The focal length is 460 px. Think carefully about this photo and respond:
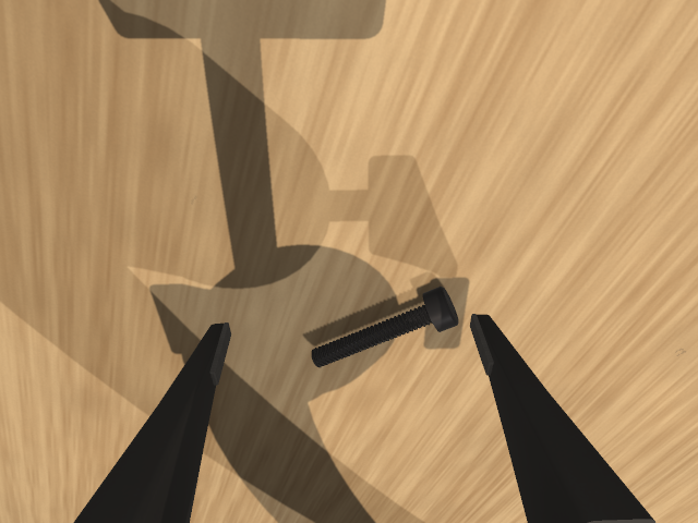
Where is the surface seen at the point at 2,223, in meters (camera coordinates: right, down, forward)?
(-0.117, -0.013, 0.156)

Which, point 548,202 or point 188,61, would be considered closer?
point 188,61

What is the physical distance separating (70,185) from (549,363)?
191 mm

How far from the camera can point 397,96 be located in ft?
0.43

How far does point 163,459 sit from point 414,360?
0.11 m

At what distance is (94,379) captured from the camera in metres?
0.20

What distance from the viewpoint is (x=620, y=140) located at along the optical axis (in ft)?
0.46

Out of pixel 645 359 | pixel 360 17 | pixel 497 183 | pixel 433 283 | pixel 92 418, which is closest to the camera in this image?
pixel 360 17

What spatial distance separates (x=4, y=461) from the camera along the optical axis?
0.780 feet

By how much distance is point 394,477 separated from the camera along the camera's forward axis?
246mm

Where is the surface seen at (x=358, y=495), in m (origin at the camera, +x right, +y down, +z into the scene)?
(0.005, 0.129, 0.256)

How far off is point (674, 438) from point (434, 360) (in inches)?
5.27

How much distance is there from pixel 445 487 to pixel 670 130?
202 mm

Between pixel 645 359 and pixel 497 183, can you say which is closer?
pixel 497 183

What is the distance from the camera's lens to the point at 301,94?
132 mm

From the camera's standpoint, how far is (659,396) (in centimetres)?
20.7

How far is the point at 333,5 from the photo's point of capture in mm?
119
